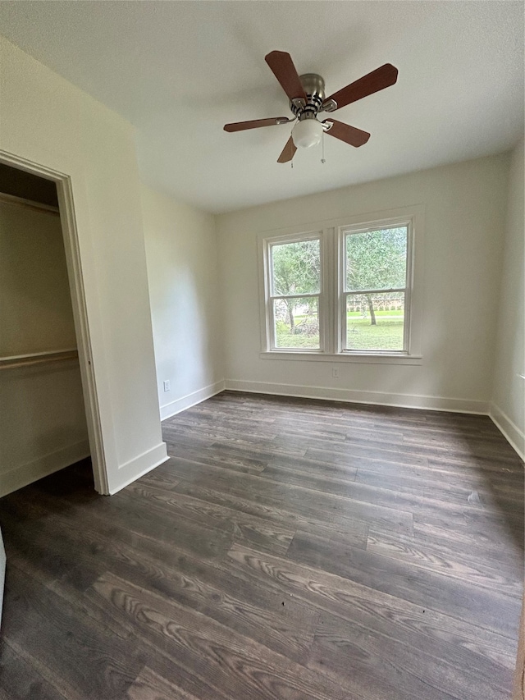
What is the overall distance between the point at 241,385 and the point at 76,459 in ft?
7.58

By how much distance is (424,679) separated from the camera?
2.98 ft

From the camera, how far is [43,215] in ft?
7.18

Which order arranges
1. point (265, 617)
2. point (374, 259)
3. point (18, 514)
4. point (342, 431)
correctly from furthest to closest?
1. point (374, 259)
2. point (342, 431)
3. point (18, 514)
4. point (265, 617)

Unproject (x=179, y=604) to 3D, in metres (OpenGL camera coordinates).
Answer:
(-0.36, -1.10, -1.17)

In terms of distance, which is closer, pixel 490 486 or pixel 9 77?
pixel 9 77

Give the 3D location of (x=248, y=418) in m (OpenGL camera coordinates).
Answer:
(-0.17, -0.80, -3.14)

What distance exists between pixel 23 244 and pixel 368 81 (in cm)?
255

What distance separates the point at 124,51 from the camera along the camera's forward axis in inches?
57.9

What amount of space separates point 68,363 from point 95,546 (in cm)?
154

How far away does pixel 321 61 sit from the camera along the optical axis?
1568mm

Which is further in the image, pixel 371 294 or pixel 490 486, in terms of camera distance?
pixel 371 294

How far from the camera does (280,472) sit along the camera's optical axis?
210cm

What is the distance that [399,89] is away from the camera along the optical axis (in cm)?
177

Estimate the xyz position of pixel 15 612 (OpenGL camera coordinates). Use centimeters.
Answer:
(-106, -113, -117)

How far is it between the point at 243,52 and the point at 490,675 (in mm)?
2934

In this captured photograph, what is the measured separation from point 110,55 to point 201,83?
1.64 ft

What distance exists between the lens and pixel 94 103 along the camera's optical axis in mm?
1793

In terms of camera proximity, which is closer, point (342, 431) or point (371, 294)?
point (342, 431)

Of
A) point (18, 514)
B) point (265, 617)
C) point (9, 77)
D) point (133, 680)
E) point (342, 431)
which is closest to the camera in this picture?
point (133, 680)

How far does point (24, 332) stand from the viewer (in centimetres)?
212

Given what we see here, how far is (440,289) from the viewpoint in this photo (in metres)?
2.99

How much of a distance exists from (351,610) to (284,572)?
1.04ft
